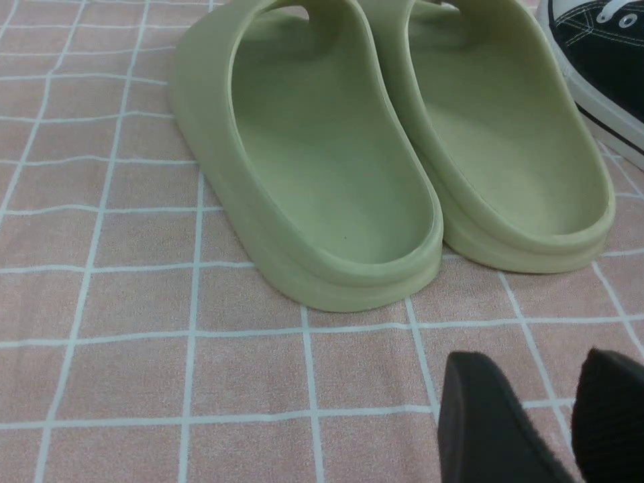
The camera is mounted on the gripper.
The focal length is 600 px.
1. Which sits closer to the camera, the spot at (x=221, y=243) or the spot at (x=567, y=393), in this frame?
the spot at (x=567, y=393)
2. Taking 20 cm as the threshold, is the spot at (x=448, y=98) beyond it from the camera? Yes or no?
yes
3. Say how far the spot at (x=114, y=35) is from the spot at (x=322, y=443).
34.6 cm
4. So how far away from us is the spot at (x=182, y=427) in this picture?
22.1 cm
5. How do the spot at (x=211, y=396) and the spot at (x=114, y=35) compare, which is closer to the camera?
the spot at (x=211, y=396)
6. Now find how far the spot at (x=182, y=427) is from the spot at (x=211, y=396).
1.6 cm
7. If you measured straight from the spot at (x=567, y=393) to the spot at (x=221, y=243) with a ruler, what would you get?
16.5 cm
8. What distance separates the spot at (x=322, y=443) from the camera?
22.0 cm
